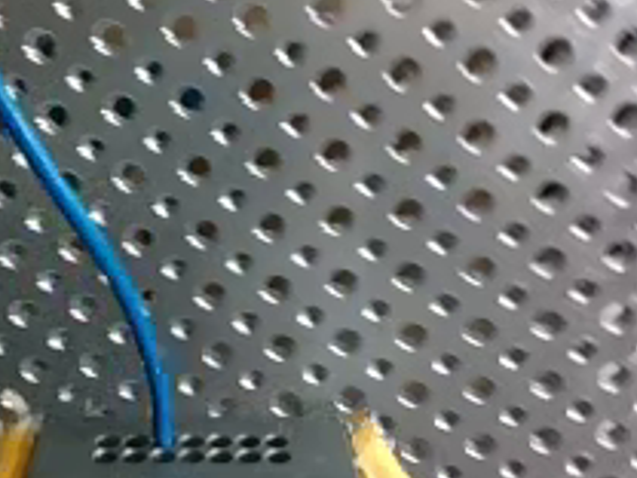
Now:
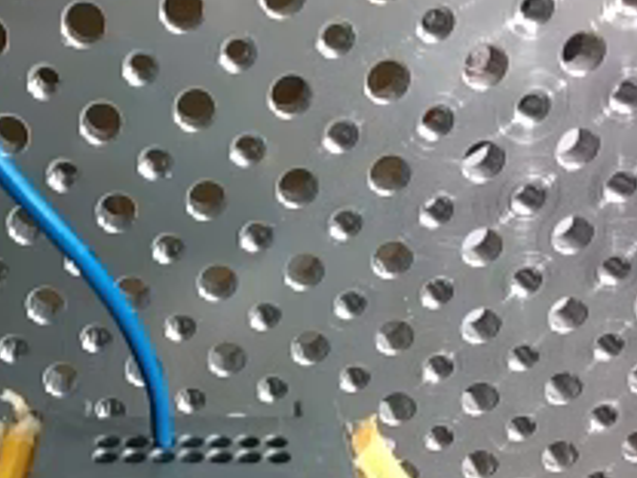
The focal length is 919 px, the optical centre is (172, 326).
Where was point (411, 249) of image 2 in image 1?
[562, 377]
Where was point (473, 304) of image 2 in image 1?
[608, 419]
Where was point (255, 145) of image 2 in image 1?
[448, 299]
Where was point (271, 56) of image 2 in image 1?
[465, 242]
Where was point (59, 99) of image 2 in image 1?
[314, 266]
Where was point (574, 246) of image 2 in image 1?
out of view
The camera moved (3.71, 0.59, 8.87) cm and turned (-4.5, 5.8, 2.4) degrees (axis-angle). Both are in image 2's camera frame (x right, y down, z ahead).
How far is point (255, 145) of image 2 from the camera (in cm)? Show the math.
In image 1: (448, 299)
Lens distortion: small
With the camera's turn undone = (448, 299) rotated by (4.5, -5.8, -2.4) degrees = (348, 219)
Shift in x = 348 - 255 = 93 px
Pixels from centre = 348 - 172 = 176 px
Depth = (focal length * move right - pixels from centre * move ahead) / shift = (919 * 3.71 - 176 * 8.87) / 93 = (3409.49 - 1561.12) / 93 = 1848.37 / 93 = 19.9 cm
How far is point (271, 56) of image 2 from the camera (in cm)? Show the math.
In image 1: (465, 242)
Lens distortion: small
With the camera's turn undone = (465, 242) rotated by (4.5, -5.8, -2.4) degrees = (363, 162)
Shift in y = 162 - 56 = 106 px
Pixels from centre = 162 - 326 = -164 px
Depth = (focal length * move down - pixels from centre * move ahead) / shift = (919 * 0.59 - (-164) * 8.87) / 106 = (542.21 - (-1454.68)) / 106 = 1996.89 / 106 = 18.8 cm
